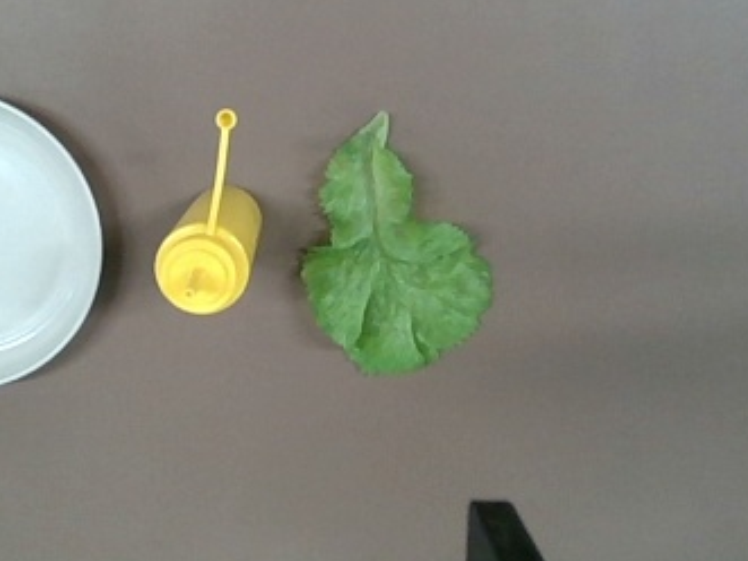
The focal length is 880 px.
Question: Name the horizontal direction in the image that the leaf located at (398,288) should be moved to align with the gripper.
Answer: Left

Question: To bring the leaf located at (398,288) to the yellow squeeze bottle located at (209,254), is the motion to the right or to the left in the image?
Answer: Left

Question: Determine whether a 900 mm forward translation of the gripper moves the fingertips beyond the point level with the leaf located at (398,288). Yes or no?
Answer: Yes

